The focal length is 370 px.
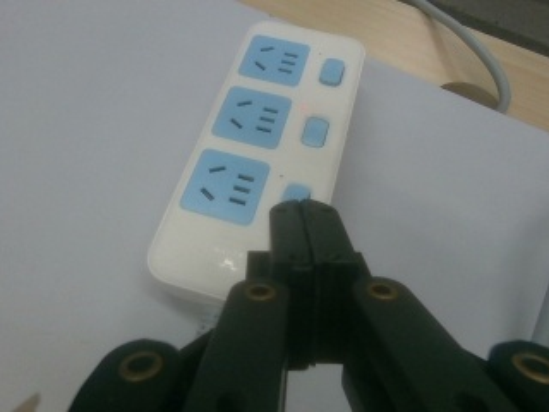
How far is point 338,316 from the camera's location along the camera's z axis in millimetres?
81

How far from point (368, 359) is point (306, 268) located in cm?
2.2

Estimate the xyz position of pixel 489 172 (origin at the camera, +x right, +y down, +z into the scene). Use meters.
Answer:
(0.125, -0.019, 0.218)

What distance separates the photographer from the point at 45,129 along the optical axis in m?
0.220

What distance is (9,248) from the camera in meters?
0.187

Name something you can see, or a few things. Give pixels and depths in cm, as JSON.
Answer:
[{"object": "small red light", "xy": [302, 105], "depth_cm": 19.6}]

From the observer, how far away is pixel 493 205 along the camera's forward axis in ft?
0.684

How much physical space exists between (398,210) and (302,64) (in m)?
0.097

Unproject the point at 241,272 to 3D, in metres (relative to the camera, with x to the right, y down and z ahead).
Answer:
(-0.014, 0.028, 0.157)

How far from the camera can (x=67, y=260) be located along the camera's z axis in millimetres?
186

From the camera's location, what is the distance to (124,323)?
17.3 centimetres

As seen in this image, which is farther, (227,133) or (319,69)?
(319,69)

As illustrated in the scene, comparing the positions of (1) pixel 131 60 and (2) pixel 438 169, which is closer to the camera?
(2) pixel 438 169

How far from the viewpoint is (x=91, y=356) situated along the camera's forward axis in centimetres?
16.6

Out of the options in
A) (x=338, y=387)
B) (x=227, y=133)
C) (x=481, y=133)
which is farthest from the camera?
(x=481, y=133)

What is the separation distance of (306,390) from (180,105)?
0.572 feet

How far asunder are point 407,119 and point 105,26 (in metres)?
0.217

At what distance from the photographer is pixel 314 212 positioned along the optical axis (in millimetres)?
114
